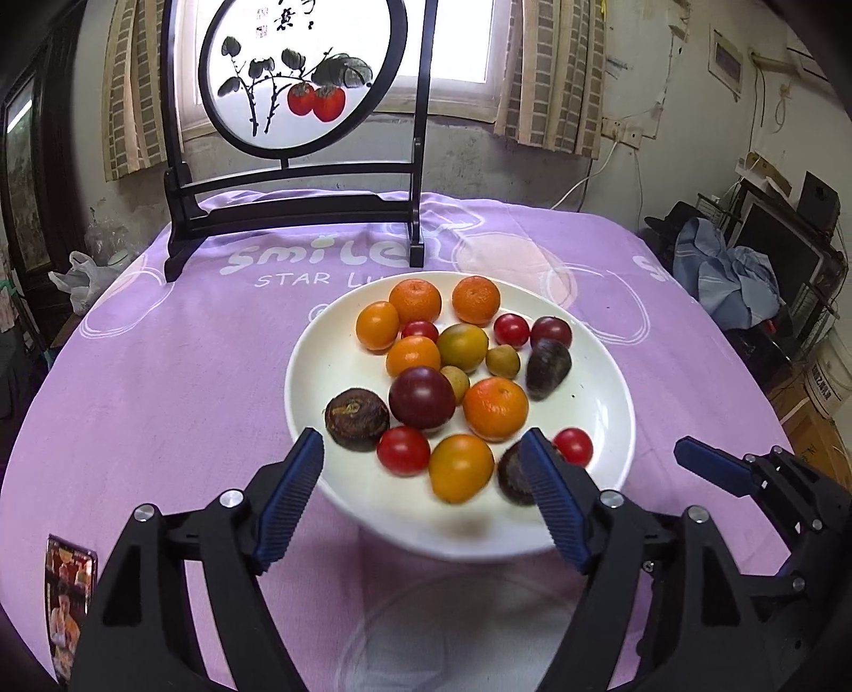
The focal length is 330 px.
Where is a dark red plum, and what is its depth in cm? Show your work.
Pixel: (421, 396)
Edge pixels: (388, 398), (456, 398)
Apparent size = 456 - 388 = 68 px
Physical size: about 4.1 cm
Depth = focal length * physical size / apparent size = 330 * 4.1 / 68 = 19.9 cm
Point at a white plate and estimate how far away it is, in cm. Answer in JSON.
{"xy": [330, 368], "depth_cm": 24.5}
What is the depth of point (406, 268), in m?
0.38
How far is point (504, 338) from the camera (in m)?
0.27
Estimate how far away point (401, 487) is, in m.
0.19
